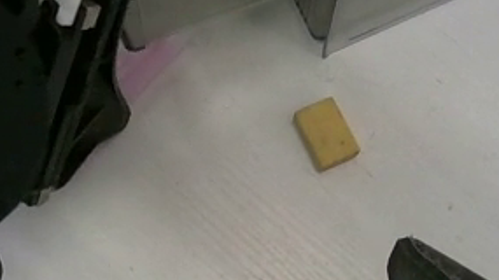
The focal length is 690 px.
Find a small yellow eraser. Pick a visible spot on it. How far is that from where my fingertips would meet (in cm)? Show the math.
Where the fingertips would meet: pixel (192, 254), depth ≈ 14.9 cm
Small yellow eraser: pixel (326, 133), depth ≈ 34.6 cm
Forward = object depth - fingertip depth = 34.6 - 14.9 = 19.7 cm
Right of the fingertips ≈ 5.9 cm
Down from the fingertips ≈ -3.9 cm
Straight-line distance = √(forward² + right² + down²) = √(19.7² + 5.9² + (-3.9)²) = 20.9 cm
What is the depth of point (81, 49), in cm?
25.5
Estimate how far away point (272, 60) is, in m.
0.37
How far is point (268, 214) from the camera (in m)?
0.35
